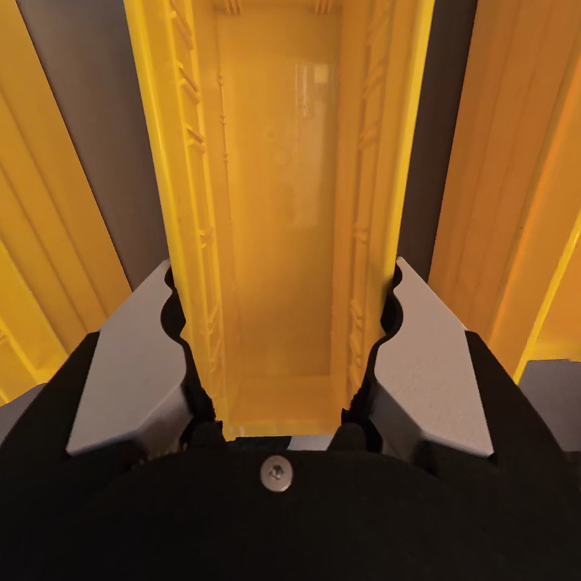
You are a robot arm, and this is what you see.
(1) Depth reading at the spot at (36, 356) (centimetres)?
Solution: About 24.8 cm.
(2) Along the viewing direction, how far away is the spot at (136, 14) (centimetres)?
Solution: About 9.0 cm.
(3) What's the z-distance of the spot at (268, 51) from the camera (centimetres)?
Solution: About 16.4 cm.
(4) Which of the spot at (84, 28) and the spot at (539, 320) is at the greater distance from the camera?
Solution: The spot at (84, 28).
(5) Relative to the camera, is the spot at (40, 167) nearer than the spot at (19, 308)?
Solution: Yes.
